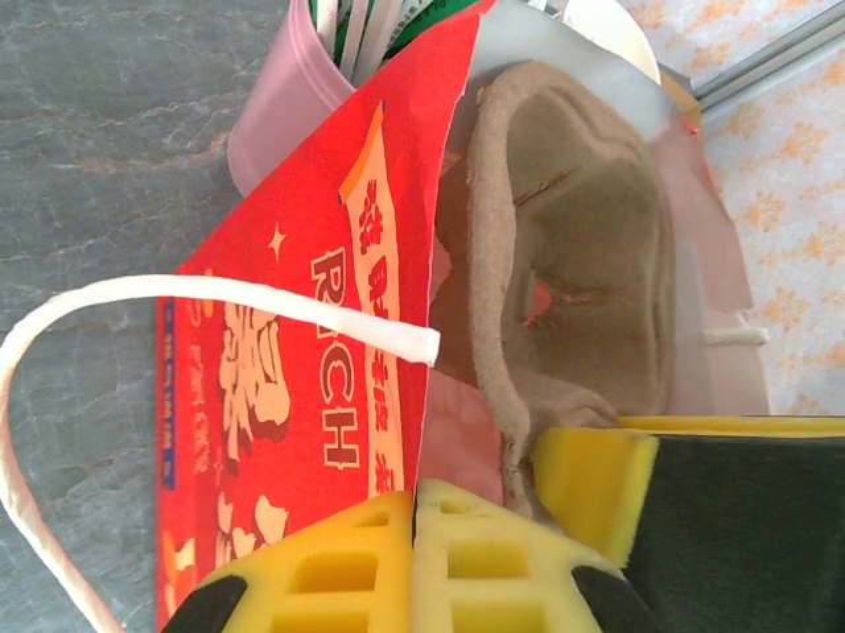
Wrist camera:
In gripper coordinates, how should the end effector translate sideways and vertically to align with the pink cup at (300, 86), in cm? left: 6.3 cm, up: 6.4 cm
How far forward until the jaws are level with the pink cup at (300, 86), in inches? 8.5 in
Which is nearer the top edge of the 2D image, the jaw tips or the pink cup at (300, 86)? the pink cup at (300, 86)
